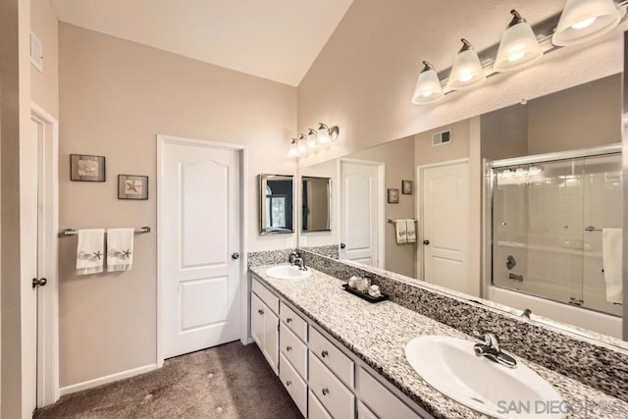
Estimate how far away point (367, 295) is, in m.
1.67
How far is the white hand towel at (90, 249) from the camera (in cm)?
191.6
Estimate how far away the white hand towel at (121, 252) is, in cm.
201.2
